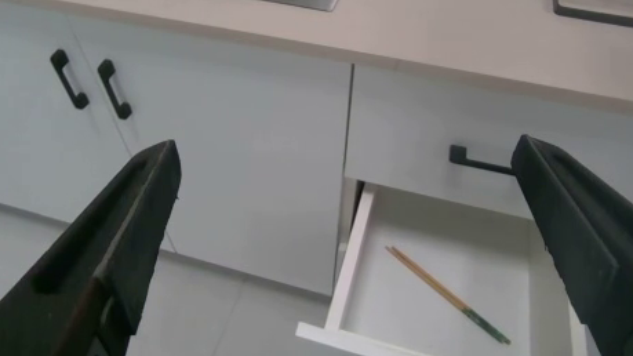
[request] If you measured from the camera, would the spot at 106,47 or the spot at 426,44 be closer?
[reply] The spot at 426,44
[request] How far away does the spot at 333,351 sit from the point where this was shot?
[reply] Roughly 529mm
[request] Determine whether the spot at 236,333 is positioned farther from the camera than the spot at 138,58. Answer yes or no.
[reply] Yes
[request] So how far away from us is the spot at 458,21 in this picture?
[reply] Roughly 514mm
[request] What is the true 3D distance from the spot at 333,351 to the spot at 426,44?
[reply] Roughly 364mm
[request] Need depth of the spot at 214,40 from the camera.
[reply] Roughly 513mm
